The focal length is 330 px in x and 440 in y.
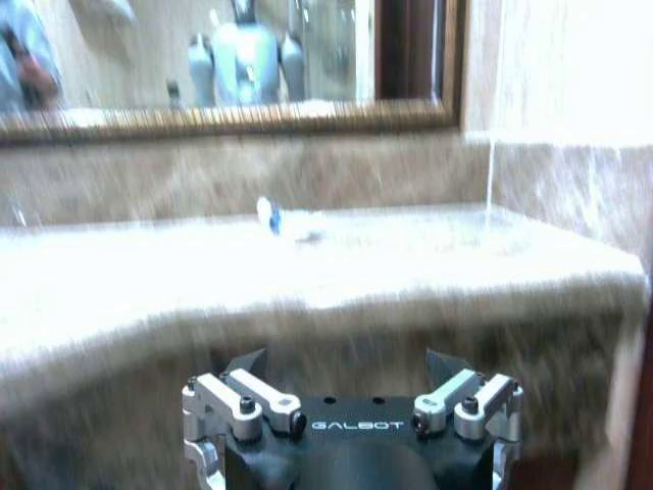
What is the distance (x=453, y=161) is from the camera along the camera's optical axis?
29.77 inches

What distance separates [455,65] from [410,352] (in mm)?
510

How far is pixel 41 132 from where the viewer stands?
2.181 ft

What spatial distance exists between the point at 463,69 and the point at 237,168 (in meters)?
0.53

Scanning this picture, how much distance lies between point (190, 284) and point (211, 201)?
334mm

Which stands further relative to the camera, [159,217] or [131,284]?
[159,217]

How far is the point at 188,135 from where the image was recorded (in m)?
0.69

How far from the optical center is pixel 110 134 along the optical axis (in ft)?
2.21

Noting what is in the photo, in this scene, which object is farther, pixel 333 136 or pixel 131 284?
pixel 333 136

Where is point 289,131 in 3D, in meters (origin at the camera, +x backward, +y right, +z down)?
(-0.709, -0.084, -0.195)

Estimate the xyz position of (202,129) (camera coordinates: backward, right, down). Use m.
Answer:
(-0.687, -0.262, -0.192)

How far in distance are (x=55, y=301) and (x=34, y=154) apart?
0.44 m

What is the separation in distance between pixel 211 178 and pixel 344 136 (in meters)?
0.29

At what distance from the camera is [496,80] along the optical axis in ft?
2.42

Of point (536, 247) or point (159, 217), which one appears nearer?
point (536, 247)

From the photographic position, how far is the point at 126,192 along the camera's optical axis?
2.306ft

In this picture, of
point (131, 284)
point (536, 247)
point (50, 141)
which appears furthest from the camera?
point (50, 141)

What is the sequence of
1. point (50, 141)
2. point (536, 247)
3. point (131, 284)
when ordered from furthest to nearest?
point (50, 141), point (536, 247), point (131, 284)

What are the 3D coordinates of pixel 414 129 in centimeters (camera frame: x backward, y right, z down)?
(-73.4, 19.1, -20.5)

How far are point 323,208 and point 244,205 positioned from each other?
176mm

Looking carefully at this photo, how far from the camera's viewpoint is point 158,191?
70.9cm

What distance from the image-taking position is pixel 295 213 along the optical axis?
73.7cm

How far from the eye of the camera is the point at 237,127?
27.29 inches
